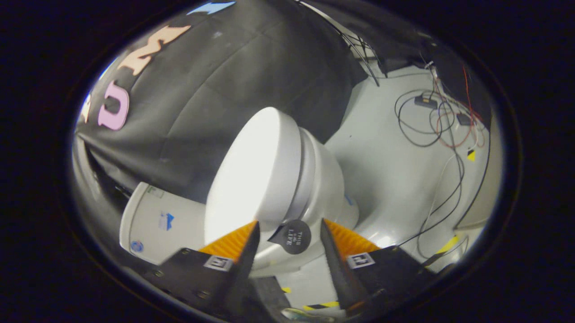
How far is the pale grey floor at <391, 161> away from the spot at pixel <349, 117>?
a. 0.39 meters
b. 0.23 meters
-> a
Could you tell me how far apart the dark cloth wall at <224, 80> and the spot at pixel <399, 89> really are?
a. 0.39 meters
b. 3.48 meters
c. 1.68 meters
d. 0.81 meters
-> d
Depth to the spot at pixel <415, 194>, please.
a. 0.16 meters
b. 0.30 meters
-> b
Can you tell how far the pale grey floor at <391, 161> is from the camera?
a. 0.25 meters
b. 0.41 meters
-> b
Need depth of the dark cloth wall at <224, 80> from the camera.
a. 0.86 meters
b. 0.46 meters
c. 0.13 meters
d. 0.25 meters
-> b
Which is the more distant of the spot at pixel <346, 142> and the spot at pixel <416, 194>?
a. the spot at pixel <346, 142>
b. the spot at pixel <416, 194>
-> a
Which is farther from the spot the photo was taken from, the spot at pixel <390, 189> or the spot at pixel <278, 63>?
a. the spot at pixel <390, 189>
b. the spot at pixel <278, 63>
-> b
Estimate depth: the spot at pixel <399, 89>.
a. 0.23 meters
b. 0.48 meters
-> b
